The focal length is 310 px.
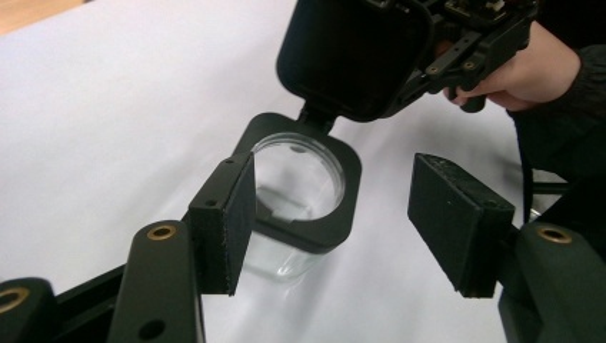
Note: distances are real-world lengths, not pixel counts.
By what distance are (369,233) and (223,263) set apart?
0.680 ft

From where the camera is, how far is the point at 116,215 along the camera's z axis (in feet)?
0.68

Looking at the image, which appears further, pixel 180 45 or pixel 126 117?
pixel 180 45

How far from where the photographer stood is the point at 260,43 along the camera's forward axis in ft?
1.19

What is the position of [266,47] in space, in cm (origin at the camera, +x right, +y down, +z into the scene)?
(-4.3, -14.5, 36.1)

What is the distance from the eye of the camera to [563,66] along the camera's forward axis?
0.24 m

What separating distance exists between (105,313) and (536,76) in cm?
30.5

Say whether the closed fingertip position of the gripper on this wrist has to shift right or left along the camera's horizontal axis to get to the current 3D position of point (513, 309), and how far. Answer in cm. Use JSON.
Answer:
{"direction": "right", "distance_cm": 3.6}

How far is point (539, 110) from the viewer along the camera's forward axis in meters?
0.27

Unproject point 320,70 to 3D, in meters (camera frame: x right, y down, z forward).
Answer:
(0.010, -0.059, 0.182)

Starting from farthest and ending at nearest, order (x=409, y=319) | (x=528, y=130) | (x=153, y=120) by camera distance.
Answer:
1. (x=528, y=130)
2. (x=153, y=120)
3. (x=409, y=319)

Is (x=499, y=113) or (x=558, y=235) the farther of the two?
(x=499, y=113)

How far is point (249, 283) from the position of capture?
0.693 feet

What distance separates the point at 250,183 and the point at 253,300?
13.6 cm

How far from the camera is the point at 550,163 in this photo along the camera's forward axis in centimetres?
30.7

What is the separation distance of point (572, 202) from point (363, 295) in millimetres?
306

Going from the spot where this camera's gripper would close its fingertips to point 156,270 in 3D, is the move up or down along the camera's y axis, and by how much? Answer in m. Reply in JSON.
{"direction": "down", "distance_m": 0.017}

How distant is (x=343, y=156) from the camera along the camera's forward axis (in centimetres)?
19.1

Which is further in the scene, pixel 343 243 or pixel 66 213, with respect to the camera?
pixel 343 243

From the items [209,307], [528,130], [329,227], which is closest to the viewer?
[329,227]

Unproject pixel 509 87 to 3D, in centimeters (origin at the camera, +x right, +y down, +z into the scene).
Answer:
(16.6, -6.7, 24.7)

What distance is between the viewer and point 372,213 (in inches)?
10.93

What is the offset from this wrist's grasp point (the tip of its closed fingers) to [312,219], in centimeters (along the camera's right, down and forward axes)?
(-0.5, 2.3, 5.2)

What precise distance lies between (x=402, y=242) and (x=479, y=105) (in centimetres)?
15.3

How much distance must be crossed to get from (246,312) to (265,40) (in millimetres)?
297

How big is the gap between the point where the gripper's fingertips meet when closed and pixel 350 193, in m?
0.07

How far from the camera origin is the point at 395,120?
0.36 metres
